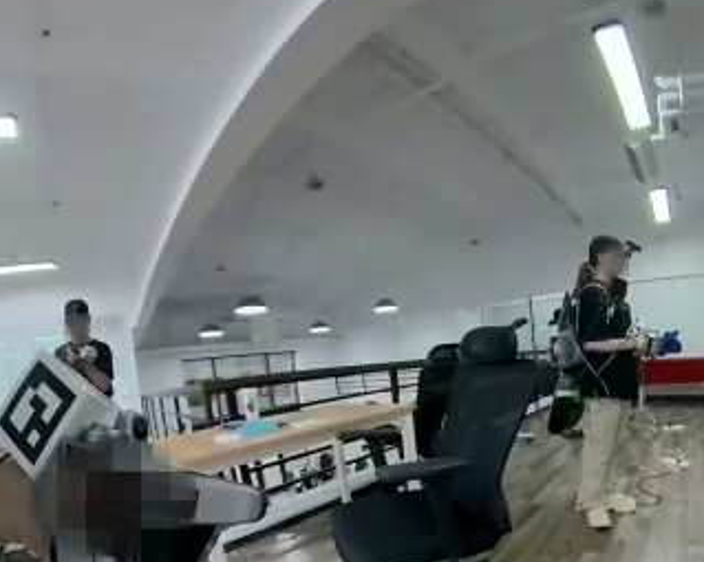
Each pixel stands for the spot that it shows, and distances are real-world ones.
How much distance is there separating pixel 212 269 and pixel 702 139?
693.0cm

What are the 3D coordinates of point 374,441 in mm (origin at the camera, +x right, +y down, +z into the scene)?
(64, 627, 1231)

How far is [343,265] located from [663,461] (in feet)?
19.045

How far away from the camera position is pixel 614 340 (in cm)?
129.9

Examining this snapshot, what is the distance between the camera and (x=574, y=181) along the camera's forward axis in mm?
4260

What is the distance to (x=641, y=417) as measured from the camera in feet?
9.719

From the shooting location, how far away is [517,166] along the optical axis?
3.934 metres

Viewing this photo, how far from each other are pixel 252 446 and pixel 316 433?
10.76 inches

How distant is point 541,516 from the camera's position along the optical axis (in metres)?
1.350

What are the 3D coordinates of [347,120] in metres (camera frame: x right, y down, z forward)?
(-0.093, -1.551, 3.389)

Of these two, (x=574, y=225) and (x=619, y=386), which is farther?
(x=574, y=225)

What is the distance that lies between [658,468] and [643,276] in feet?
13.489

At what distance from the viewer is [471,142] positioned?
3646 mm

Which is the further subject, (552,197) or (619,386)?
(552,197)

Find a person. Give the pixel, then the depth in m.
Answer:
[603,382], 1.322 m

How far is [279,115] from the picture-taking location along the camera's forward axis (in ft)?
5.374

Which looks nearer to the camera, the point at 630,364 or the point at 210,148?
the point at 630,364

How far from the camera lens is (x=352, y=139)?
368.8 centimetres
